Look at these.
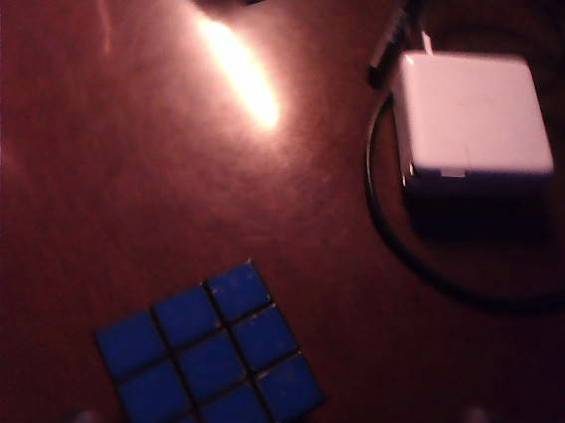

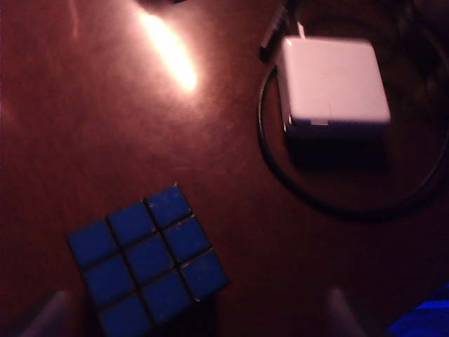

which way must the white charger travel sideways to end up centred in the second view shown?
Left.

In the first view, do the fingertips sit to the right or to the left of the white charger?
Left.

